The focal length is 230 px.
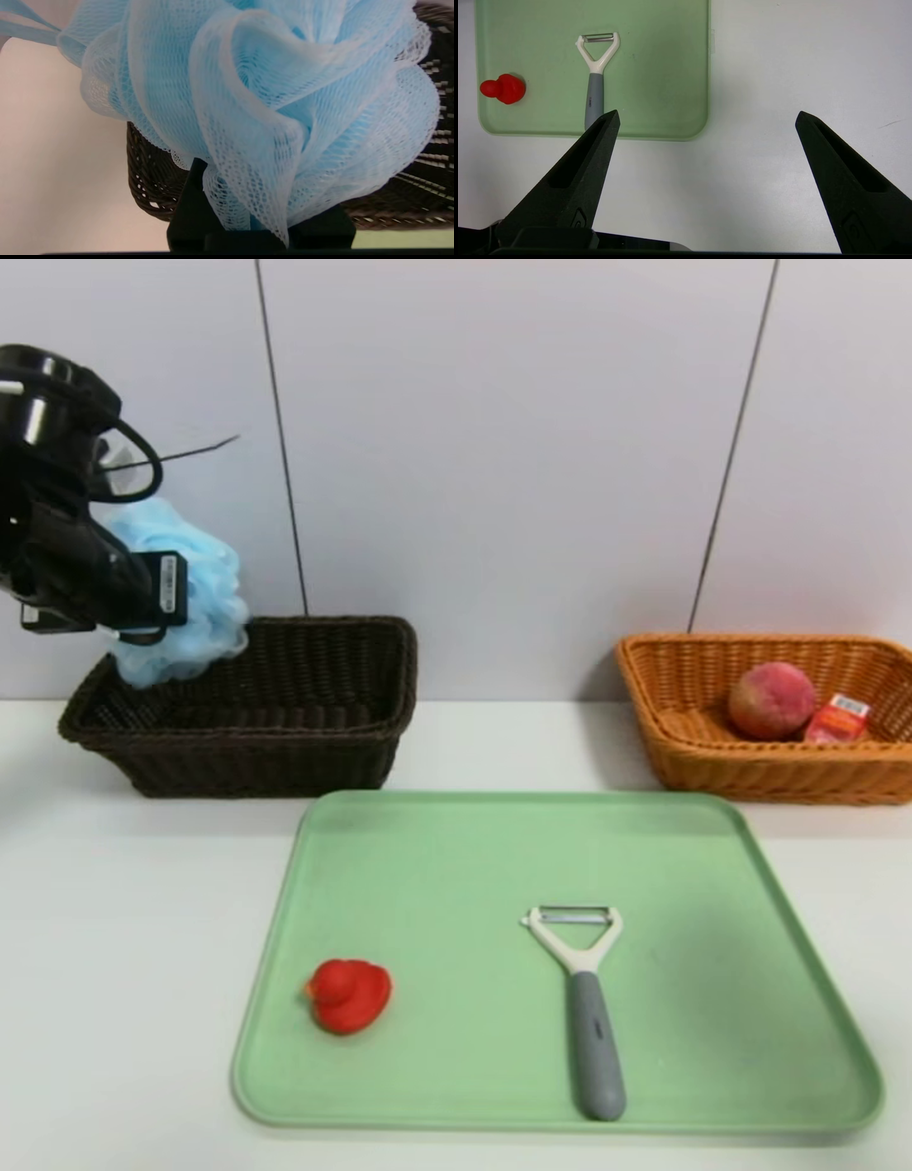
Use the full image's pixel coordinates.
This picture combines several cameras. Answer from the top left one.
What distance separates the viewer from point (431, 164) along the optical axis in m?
0.22

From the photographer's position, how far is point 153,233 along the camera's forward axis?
274 mm

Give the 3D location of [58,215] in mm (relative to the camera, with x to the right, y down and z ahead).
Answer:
(-205, 105, 275)

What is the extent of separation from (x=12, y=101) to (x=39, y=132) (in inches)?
2.26

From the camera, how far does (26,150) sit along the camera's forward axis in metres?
0.29

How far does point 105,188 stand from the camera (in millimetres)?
281

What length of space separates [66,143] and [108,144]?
54 mm

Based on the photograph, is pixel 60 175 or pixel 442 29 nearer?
pixel 442 29

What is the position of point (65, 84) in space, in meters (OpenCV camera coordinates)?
(-0.214, -0.059, 0.301)

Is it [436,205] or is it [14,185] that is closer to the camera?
[436,205]

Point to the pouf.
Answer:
[255, 99]

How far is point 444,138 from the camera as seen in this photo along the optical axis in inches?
8.43

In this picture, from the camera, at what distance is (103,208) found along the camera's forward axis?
10.92 inches

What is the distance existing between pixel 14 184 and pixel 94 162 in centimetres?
10.0

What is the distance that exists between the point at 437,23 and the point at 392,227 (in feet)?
0.63

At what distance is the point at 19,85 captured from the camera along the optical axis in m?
0.30

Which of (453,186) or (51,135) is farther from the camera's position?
(51,135)

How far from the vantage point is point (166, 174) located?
21.1 centimetres
